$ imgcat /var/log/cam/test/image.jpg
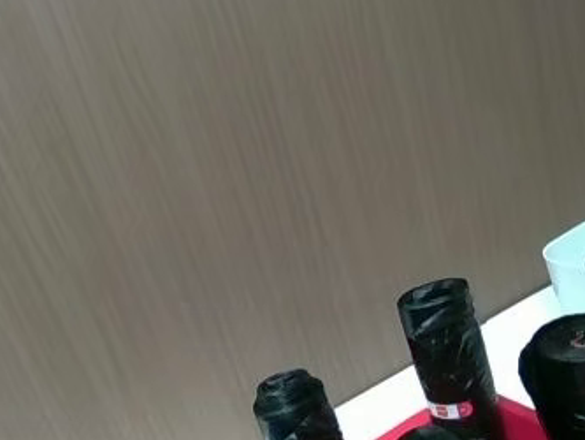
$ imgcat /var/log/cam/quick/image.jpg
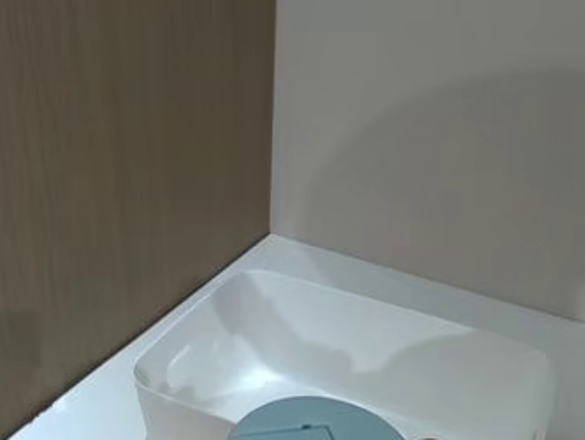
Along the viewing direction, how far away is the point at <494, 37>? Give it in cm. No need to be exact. 74 centimeters.
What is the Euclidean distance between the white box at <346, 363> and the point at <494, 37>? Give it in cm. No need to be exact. 38 centimeters.
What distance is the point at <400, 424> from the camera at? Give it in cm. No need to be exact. 64 centimeters.
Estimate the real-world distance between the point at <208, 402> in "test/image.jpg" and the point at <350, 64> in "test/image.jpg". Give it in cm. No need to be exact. 32 centimeters.
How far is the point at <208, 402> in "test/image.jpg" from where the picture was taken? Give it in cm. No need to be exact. 59 centimeters.
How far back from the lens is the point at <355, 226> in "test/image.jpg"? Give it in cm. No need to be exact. 64 centimeters.
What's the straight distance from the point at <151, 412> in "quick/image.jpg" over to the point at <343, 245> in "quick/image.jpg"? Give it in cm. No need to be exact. 47 centimeters.
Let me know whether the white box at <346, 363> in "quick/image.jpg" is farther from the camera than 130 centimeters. No.
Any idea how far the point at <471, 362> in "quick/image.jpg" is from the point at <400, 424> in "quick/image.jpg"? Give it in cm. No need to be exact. 10 centimeters.
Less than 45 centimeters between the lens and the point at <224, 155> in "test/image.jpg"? No.
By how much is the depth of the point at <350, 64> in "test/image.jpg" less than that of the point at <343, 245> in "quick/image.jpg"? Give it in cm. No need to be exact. 32 centimeters.
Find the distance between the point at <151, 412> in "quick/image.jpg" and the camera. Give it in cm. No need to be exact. 51 centimeters.
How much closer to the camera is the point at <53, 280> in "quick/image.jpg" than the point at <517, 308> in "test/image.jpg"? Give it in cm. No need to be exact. 11 centimeters.
